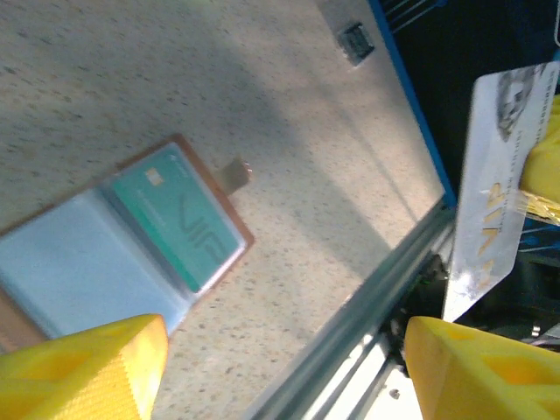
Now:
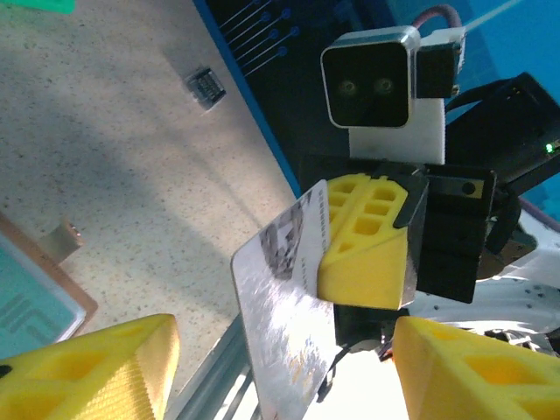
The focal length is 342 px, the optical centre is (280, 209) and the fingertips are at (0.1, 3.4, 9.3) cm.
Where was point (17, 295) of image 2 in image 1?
[199, 217]
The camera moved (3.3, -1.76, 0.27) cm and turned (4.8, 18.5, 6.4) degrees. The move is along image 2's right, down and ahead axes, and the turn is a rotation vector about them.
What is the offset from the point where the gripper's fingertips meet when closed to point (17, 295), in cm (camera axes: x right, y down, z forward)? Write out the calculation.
In image 1: (199, 217)
Lens distortion: too large to triangulate
Depth: about 20.6 cm
Right of the camera: about -16.1 cm
Down from the camera: about 5.2 cm
From the fingertips = (right, down, depth) - fingertips = (-16.1, 5.2, 20.6) - (0.1, 3.4, 9.3) = (-16.2, 1.8, 11.3) cm
Between the fingers? no
